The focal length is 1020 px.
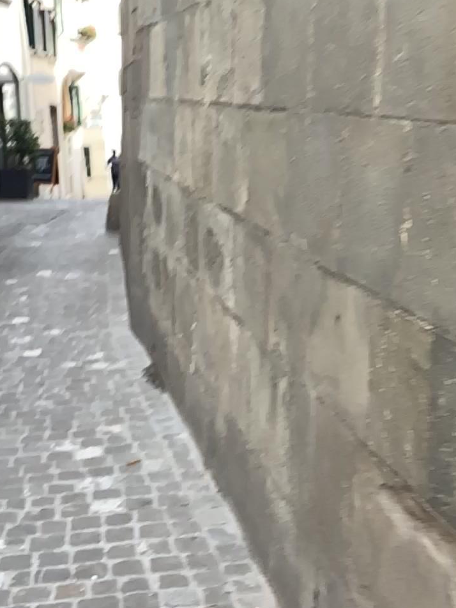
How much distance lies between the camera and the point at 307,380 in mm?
2637

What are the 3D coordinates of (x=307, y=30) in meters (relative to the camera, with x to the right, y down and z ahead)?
(0.20, -0.67, 2.51)

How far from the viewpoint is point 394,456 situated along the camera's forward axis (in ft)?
6.75

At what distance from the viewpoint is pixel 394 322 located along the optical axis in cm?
207

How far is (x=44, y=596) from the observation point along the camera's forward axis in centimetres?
297

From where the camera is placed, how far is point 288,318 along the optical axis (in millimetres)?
2769

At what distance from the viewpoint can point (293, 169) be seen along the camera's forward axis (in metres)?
2.66

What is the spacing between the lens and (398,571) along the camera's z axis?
205 centimetres

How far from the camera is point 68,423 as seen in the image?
4473mm

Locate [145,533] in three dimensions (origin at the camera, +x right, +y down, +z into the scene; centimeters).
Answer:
(-27, 75, 337)

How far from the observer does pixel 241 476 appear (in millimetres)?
3415
